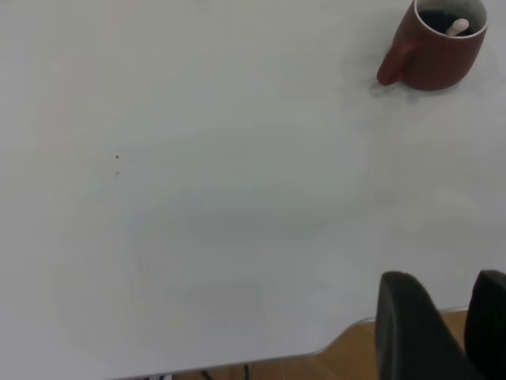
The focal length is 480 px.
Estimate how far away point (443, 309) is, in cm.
45.7
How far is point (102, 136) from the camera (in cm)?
54.3
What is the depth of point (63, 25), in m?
0.618
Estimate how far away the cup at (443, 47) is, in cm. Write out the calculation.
Actual size ≈ 8.8 cm
Edges: (398, 27), (474, 61)
Apparent size = sqrt((474 - 398)^2 + (61 - 27)^2) = 83 px
Depth = focal length * actual size / apparent size = 480 * 8.8 / 83 = 50.9 cm
